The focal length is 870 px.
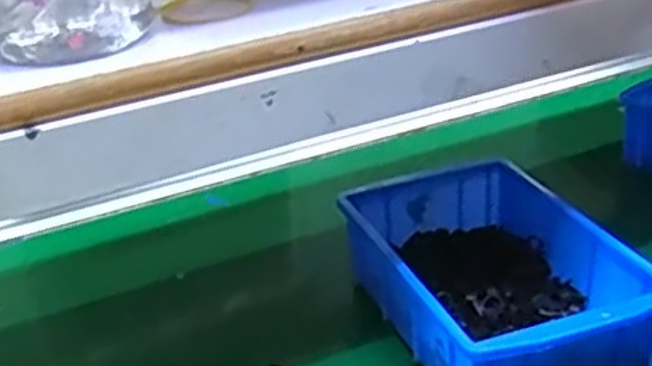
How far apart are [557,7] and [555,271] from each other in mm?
208

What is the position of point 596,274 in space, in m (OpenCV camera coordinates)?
(0.170, 0.058, 0.560)

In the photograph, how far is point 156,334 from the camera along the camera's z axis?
90.6cm

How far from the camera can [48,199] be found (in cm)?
37.9

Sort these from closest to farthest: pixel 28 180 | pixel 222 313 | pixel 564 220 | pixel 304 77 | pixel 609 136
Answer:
pixel 28 180 < pixel 304 77 < pixel 564 220 < pixel 609 136 < pixel 222 313

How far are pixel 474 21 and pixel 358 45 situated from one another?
0.069 m

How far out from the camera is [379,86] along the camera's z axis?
0.439 metres

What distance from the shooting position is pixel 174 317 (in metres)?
0.907

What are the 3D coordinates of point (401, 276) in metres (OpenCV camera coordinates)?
(0.046, 0.057, 0.533)

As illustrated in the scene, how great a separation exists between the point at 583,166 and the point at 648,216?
7.6 cm

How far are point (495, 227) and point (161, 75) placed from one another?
349 millimetres

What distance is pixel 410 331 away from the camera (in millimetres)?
548

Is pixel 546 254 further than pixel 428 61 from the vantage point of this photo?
Yes

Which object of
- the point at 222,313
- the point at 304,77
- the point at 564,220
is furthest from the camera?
the point at 222,313

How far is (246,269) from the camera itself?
0.905 metres

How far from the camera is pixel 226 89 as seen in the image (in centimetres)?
40.2

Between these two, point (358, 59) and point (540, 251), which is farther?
point (540, 251)

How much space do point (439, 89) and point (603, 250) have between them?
17.2 centimetres

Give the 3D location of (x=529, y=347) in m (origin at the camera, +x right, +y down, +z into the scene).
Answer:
(0.107, 0.087, 0.468)

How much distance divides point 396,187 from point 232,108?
25.5 cm

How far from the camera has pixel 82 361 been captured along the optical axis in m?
0.881

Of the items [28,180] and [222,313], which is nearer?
[28,180]

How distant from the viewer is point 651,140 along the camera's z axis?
75.4 centimetres
